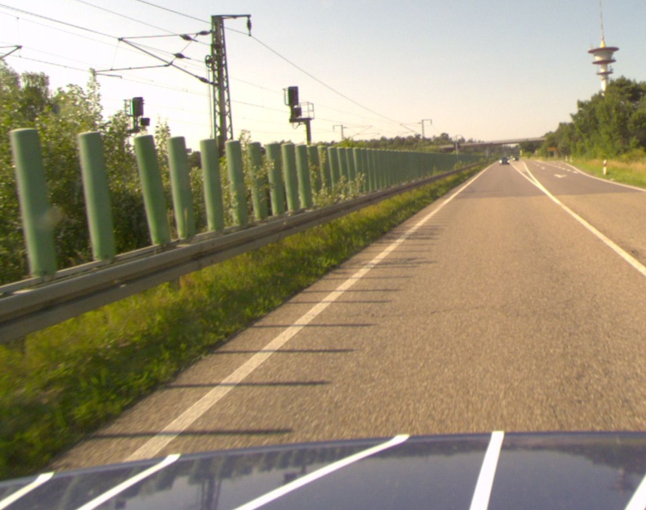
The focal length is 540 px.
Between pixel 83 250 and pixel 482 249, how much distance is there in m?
5.94

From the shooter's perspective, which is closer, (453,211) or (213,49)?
(453,211)

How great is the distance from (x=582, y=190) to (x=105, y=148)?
15.6 metres

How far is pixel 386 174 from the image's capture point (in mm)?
17650

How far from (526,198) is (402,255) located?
9793 mm

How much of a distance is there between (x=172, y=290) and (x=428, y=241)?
5.69 metres

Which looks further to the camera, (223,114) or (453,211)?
(223,114)

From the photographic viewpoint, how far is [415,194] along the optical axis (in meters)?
22.0

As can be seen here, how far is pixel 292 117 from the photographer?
37684 millimetres

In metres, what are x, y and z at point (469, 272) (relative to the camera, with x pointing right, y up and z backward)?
(2.06, -0.30, -7.64)

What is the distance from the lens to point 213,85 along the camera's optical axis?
2557cm

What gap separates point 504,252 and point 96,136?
7765 millimetres

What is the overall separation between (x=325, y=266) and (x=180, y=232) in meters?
2.15

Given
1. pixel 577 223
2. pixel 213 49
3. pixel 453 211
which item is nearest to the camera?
pixel 577 223

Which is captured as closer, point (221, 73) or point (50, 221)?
point (50, 221)

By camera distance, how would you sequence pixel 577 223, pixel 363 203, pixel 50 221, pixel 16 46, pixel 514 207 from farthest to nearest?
pixel 16 46 > pixel 514 207 > pixel 363 203 > pixel 577 223 > pixel 50 221

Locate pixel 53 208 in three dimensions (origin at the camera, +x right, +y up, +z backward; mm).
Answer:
(-3536, 745, -9105)

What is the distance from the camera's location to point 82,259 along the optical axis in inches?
236

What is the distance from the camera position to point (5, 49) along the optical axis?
28.6 metres

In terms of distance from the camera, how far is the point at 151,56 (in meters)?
26.5

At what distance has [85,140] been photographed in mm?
10252

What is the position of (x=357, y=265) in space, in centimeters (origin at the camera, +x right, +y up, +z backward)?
(59, -18, -900)

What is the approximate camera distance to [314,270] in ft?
27.2
